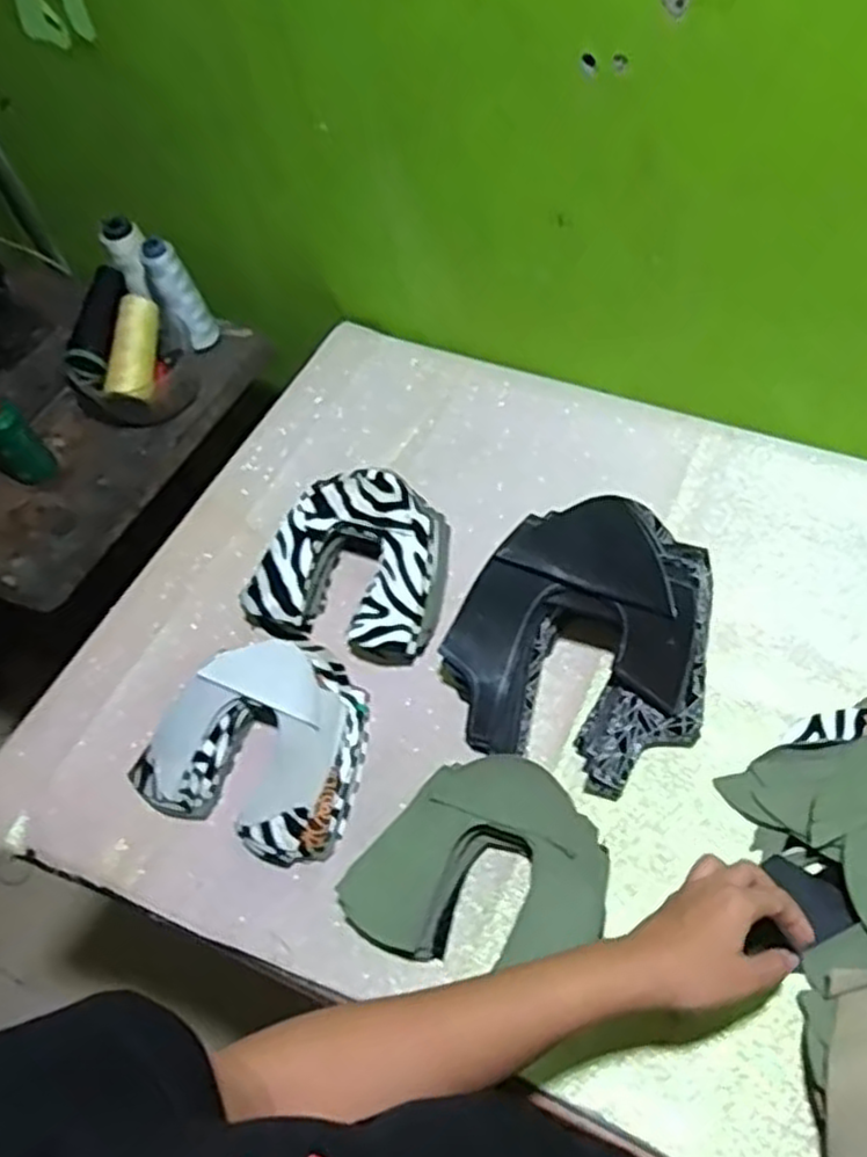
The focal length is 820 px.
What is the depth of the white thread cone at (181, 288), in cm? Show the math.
Edges: (143, 239), (210, 349)
Real size ~ 13.4 cm
Size in the image = sqrt((210 - 143)**2 + (349 - 239)**2) = 129 px
Depth = focal length * real size / size in the image = 820 * 13.4 / 129 = 85.2 cm
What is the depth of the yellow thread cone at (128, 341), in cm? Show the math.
Edges: (144, 296), (127, 399)
Real size ~ 10.6 cm
Size in the image = sqrt((144 - 127)**2 + (399 - 296)**2) = 104 px
Depth = focal length * real size / size in the image = 820 * 10.6 / 104 = 83.6 cm
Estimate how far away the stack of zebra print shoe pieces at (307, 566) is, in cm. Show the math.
Edges: (251, 575), (437, 622)
Real size ~ 16.5 cm
Size in the image = sqrt((437 - 251)**2 + (622 - 575)**2) = 192 px
Depth = focal length * real size / size in the image = 820 * 16.5 / 192 = 70.5 cm
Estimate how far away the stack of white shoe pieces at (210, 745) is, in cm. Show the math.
Edges: (161, 717), (352, 805)
Real size ~ 16.6 cm
Size in the image = sqrt((352 - 161)**2 + (805 - 717)**2) = 210 px
Depth = focal length * real size / size in the image = 820 * 16.6 / 210 = 64.8 cm
